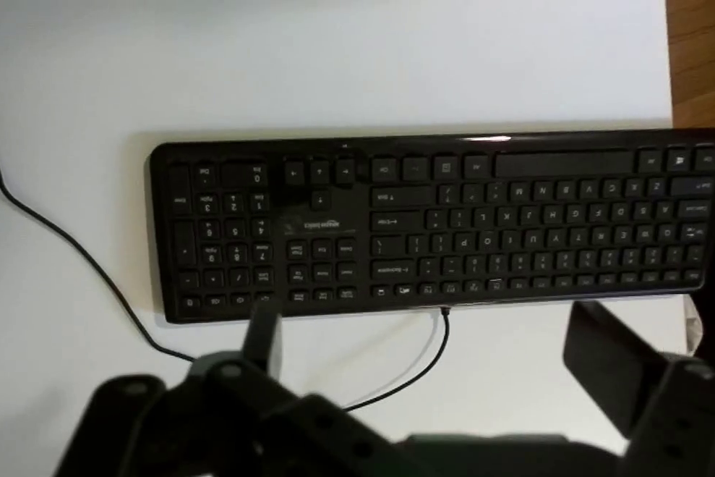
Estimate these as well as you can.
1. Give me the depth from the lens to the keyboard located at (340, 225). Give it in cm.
40.7cm
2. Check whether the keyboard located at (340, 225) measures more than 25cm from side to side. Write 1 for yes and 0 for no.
0
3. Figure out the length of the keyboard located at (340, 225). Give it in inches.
17.6in
